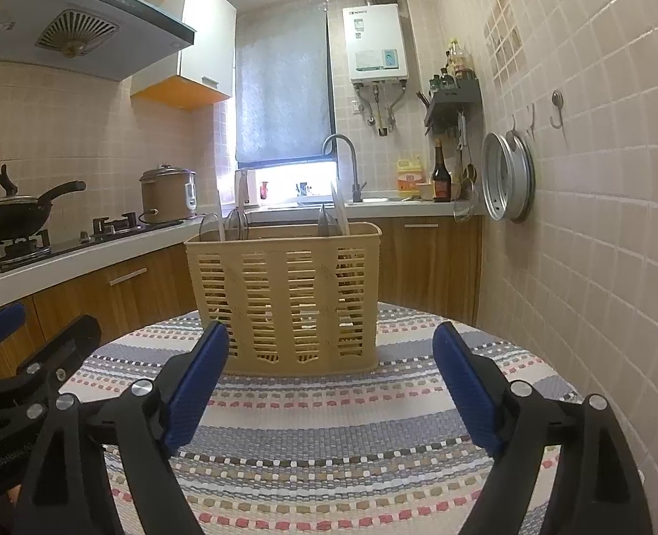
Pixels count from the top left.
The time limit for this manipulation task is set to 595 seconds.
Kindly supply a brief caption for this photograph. Slotted basket on a kitchen table
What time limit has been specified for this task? 595 seconds
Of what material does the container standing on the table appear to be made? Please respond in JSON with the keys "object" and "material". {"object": "container on the table", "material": "plastic"}
Range to the basket located at [285, 294] (meters)? The range from the camera to the basket located at [285, 294] is 0.273 metres.
Is it the case that the spot at [375, 124] lies farther from the camera than the spot at [449, 451]? (yes/no) Yes
So how much further back is the spot at [307, 111] than the spot at [565, 253], then (meters)? The additional distance from the camera to the spot at [307, 111], beyond the spot at [565, 253], is 1.223 metres.
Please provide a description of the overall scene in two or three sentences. The photograph shows a kitchen with tiled walls, wood-fronted cabinets and a pale countertop running beneath a window with a lowered blind. In the foreground, a beige slotted basket holding several utensils stands on a table covered with a striped woven cloth. Dark gripper jaws with blue pads extend into the view from the lower left and right.
Is the spot at [400, 343] at a shallower depth than the spot at [317, 372]? (yes/no) No
